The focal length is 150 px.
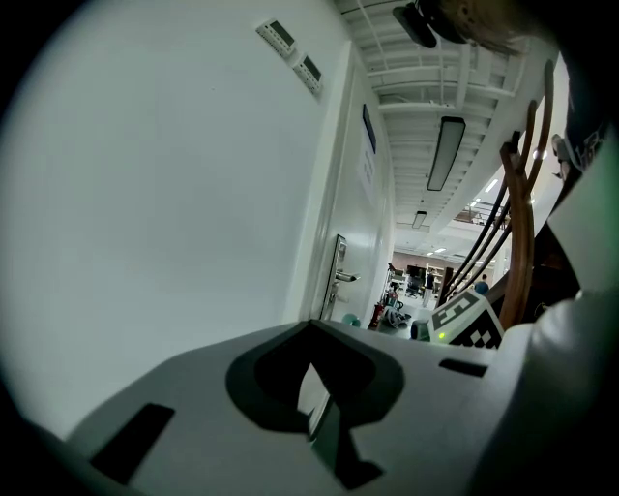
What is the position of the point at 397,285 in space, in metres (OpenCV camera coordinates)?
(3.542, 1.519, 5.395)

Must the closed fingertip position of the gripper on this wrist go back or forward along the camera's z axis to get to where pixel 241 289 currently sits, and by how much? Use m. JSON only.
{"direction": "forward", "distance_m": 0.092}

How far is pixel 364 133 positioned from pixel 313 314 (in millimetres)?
801

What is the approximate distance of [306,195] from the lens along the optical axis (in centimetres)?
29.6

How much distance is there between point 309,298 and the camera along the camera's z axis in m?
0.34

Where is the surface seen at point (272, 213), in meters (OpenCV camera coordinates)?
(-0.063, -0.057, 0.231)

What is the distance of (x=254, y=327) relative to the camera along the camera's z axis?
23.1 cm

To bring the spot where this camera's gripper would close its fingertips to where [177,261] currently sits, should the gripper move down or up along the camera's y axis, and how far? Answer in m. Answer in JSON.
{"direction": "up", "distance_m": 0.040}

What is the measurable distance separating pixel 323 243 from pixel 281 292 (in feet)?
0.52

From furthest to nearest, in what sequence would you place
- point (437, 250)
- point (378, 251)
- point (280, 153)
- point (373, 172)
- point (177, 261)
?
point (437, 250) > point (378, 251) > point (373, 172) > point (280, 153) > point (177, 261)

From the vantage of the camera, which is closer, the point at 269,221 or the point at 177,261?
the point at 177,261

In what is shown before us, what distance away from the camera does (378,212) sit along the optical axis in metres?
1.07

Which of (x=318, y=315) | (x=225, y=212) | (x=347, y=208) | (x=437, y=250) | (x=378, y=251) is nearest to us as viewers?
(x=225, y=212)

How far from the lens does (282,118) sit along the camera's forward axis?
0.668ft

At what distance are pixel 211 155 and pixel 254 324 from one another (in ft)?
0.85

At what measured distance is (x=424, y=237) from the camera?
463.5 cm

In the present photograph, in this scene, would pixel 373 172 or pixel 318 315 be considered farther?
pixel 373 172

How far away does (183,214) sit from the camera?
0.12 m

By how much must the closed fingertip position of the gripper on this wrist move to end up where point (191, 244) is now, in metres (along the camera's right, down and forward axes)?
(-0.141, -0.058, 0.026)

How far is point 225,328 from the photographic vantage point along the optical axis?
0.18 meters

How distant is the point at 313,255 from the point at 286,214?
99mm

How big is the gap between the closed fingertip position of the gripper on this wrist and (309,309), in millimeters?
277

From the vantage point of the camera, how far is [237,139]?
0.505ft

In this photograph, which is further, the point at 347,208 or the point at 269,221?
the point at 347,208

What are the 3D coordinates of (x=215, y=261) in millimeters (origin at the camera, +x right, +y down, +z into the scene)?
(-120, 16, 163)

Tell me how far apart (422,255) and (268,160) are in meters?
7.21

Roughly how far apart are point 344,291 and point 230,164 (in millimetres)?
592
